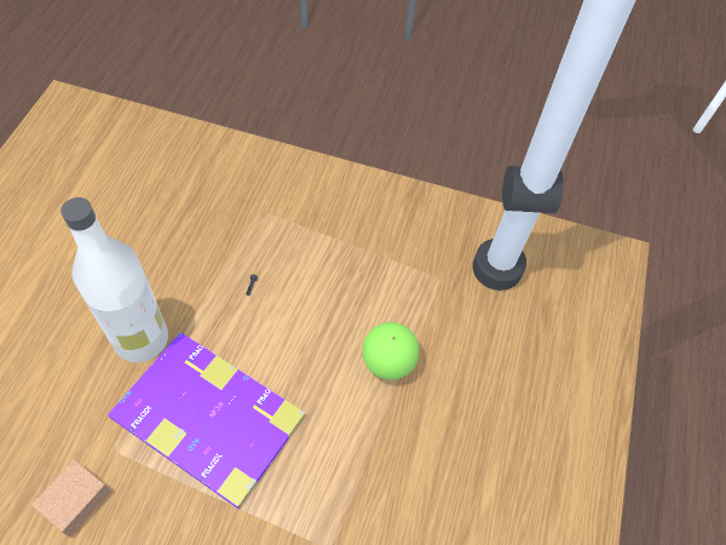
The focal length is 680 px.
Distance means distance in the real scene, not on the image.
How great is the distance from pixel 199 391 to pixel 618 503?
0.561 m

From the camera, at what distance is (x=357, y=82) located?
237.6 cm

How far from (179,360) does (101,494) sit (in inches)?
7.63

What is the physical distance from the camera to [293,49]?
2.445 metres

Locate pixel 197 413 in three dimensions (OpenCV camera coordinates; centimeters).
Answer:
(-21.5, 18.4, 88.8)

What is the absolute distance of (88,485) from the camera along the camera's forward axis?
0.813 metres

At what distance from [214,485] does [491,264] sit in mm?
490

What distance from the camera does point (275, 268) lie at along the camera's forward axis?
1.023 metres

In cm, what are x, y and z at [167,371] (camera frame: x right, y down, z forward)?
(-26.3, 13.3, 91.5)

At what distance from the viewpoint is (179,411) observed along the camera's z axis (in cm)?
88.8

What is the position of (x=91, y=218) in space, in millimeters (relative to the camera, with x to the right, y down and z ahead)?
(-279, -55, 700)

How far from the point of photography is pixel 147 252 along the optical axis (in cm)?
102.4

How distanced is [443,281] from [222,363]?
1.138 feet

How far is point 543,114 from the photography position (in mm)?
766

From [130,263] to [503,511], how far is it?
548mm

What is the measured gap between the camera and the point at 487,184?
217.7 cm

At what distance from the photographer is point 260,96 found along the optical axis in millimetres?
2316

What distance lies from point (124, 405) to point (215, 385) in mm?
120
